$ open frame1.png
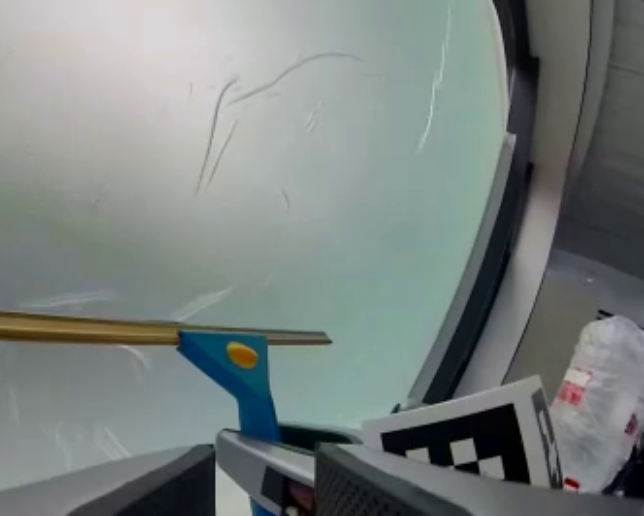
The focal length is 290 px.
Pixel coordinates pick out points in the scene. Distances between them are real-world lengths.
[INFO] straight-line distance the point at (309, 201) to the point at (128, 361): 22 centimeters
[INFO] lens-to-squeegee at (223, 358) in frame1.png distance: 19 centimeters
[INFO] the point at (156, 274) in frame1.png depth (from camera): 18 centimeters
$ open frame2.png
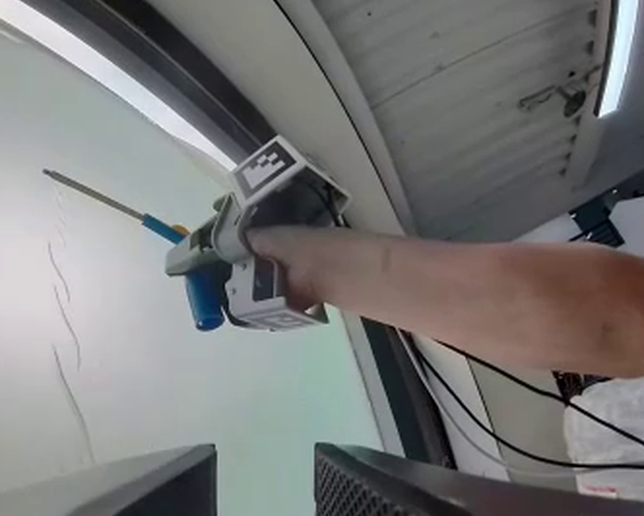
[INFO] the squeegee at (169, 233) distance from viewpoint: 33 centimeters
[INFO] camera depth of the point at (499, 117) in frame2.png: 194 centimeters
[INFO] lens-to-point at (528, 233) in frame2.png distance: 338 centimeters
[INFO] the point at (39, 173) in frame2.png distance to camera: 22 centimeters
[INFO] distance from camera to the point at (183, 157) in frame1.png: 18 centimeters
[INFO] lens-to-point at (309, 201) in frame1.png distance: 29 centimeters
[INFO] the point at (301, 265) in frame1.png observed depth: 31 centimeters
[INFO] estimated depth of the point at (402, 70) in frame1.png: 38 centimeters
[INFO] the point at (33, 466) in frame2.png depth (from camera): 11 centimeters
